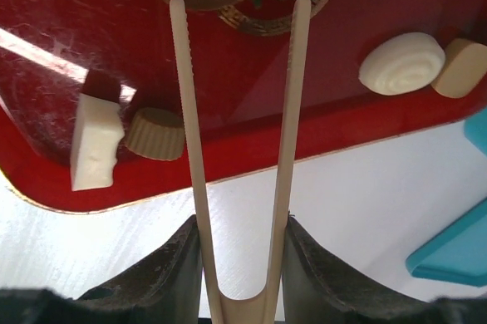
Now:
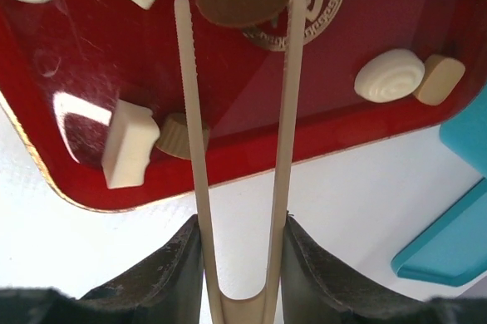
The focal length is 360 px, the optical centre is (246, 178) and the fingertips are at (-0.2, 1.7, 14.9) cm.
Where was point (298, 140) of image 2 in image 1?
[299, 139]
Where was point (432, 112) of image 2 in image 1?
[455, 105]
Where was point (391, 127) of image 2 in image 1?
[405, 122]
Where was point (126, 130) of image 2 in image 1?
[84, 130]
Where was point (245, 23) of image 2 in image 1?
[222, 5]
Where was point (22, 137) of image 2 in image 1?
out of view
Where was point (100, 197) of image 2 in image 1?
[67, 198]
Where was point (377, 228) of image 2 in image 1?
[390, 228]
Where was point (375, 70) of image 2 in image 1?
[383, 58]
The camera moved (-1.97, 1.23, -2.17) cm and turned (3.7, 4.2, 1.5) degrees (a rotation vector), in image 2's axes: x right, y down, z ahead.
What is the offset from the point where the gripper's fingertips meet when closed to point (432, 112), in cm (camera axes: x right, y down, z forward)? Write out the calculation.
Same point in image 1: (455, 105)
Lens distortion: small
With the camera's turn undone = (455, 105) rotated by (-3.7, -4.2, -1.5) degrees = (417, 126)
Parallax in x = 417 − 432 = -15 px
Pixels from centre = 417 − 246 = 171 px
Depth = (focal length × move right − pixels from centre × move ahead) ÷ parallax = (360 × (-1.97) − 171 × (-2.17)) ÷ (-15) = (-709.2 − (-371.07)) ÷ (-15) = -338.13 ÷ (-15) = 22.5 cm
Right of the camera = (x − centre x) × depth ÷ focal length = (432 − 246) × 22.5 ÷ 360 = 11.6 cm
Down from the camera = (y − centre y) × depth ÷ focal length = (112 − 178) × 22.5 ÷ 360 = -4.1 cm
From the fingertips = (right, down, depth) − fingertips = (11.6, -4.1, 22.5) − (-0.2, 1.7, 14.9) = (11.8, -5.8, 7.6) cm
Between the fingers? no
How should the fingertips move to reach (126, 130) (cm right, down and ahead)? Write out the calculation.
Same point in image 1: (84, 130)
Lens distortion: small
With the camera's turn undone = (84, 130) rotated by (-3.7, -4.2, -1.5) degrees = (51, 157)
Parallax in x = 51 − 126 = -75 px
Pixels from centre = 51 − 246 = -195 px
Depth = (focal length × move right − pixels from centre × move ahead) ÷ parallax = (360 × (-1.97) − (-195) × (-2.17)) ÷ (-75) = (-709.2 − 423.15) ÷ (-75) = -1132.35 ÷ (-75) = 15.1 cm
Right of the camera = (x − centre x) × depth ÷ focal length = (126 − 246) × 15.1 ÷ 360 = -5.0 cm
Down from the camera = (y − centre y) × depth ÷ focal length = (130 − 178) × 15.1 ÷ 360 = -2.0 cm
From the fingertips = (right, down, depth) − fingertips = (-5.0, -2.0, 15.1) − (-0.2, 1.7, 14.9) = (-4.8, -3.7, 0.2) cm
Between the fingers? no
